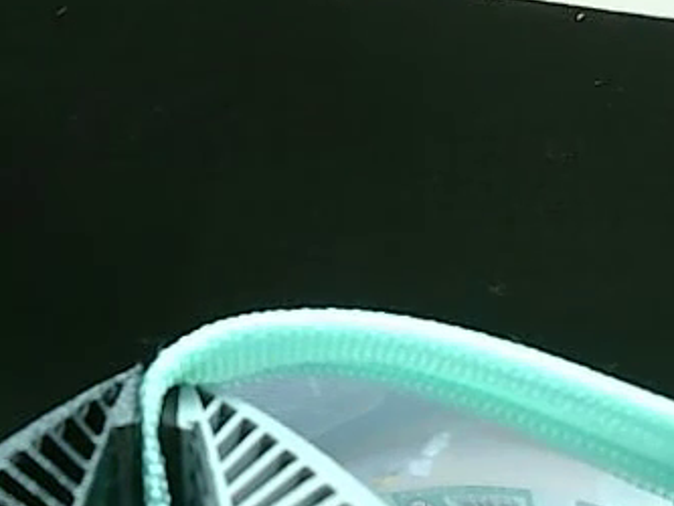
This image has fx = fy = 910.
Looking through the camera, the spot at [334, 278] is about 32 cm away.
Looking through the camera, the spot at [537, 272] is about 33 cm away.
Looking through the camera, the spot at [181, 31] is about 35 cm away.
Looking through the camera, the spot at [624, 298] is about 33 cm away.
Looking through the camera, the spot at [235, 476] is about 12 cm away.
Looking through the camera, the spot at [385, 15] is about 36 cm away.
